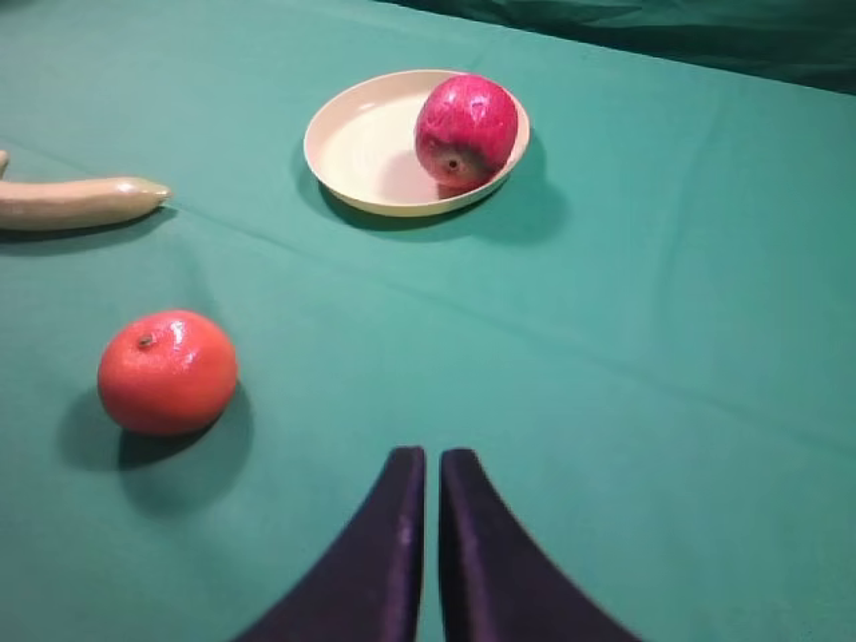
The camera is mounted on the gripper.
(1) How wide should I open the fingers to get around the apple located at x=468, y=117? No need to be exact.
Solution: 71 mm
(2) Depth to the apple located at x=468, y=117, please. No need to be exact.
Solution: 461 mm
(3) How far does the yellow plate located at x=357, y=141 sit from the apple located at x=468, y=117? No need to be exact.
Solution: 136 mm
